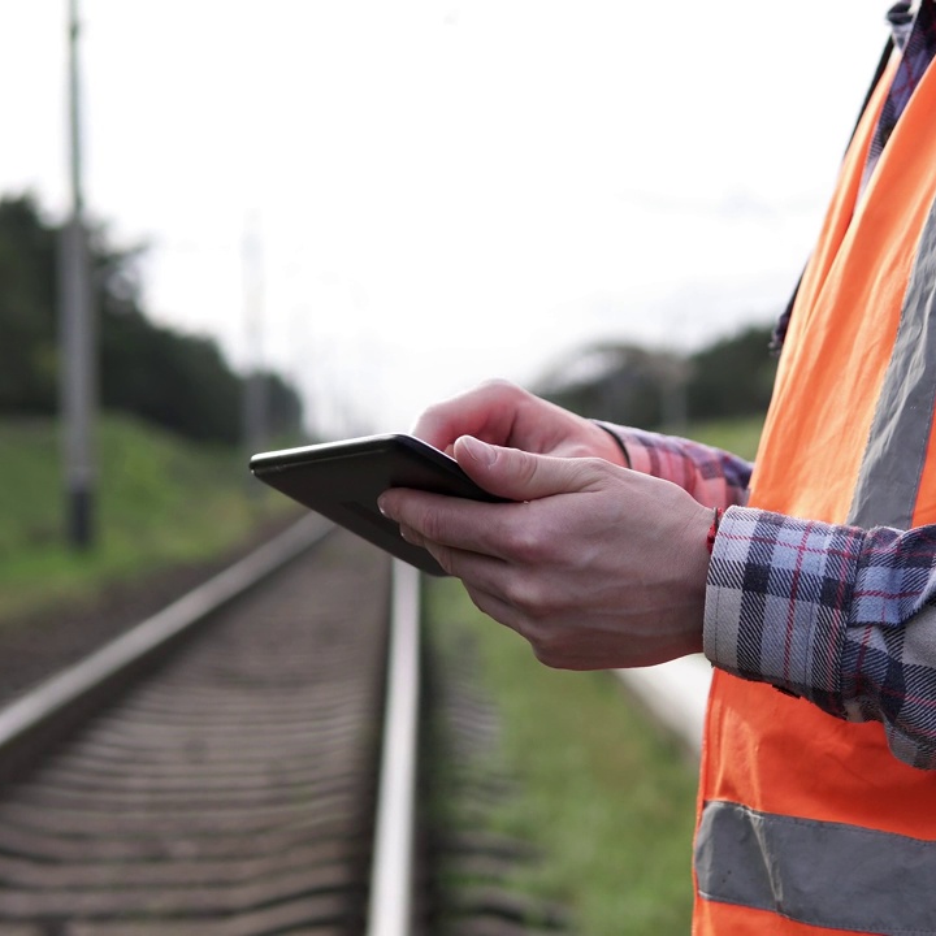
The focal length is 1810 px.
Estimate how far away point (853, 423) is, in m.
0.778
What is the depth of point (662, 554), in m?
0.745
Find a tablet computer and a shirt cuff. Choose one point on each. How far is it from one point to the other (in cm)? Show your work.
Tablet computer: at (363, 484), depth: about 82.1 cm
Shirt cuff: at (781, 602), depth: about 71.6 cm
Difference across the image: about 18.7 cm
Depth difference = 82.1 - 71.6 = 10.5 cm
Total distance = sqrt(difference across the image^2 + depth difference^2) = sqrt(18.7^2 + 10.5^2) = 21.4 cm
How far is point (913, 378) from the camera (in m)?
0.751
